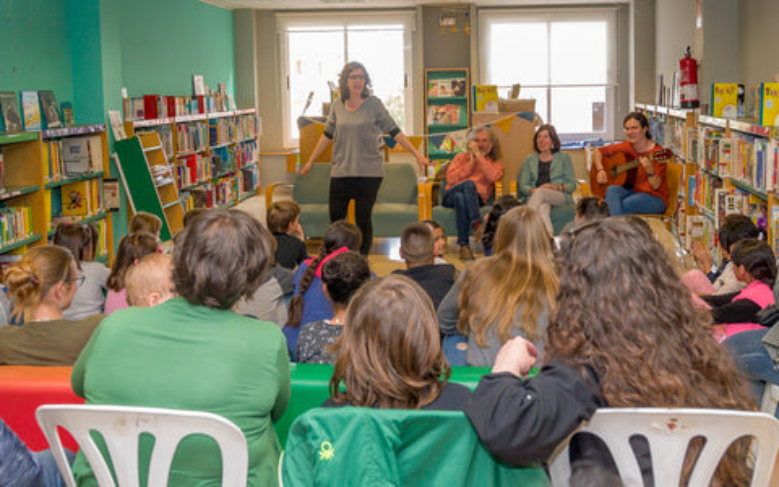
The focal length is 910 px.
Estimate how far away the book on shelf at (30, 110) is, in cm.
675.4
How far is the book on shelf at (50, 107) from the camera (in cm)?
705.9
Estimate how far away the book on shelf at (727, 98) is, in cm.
694.1
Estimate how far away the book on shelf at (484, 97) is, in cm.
1077.3
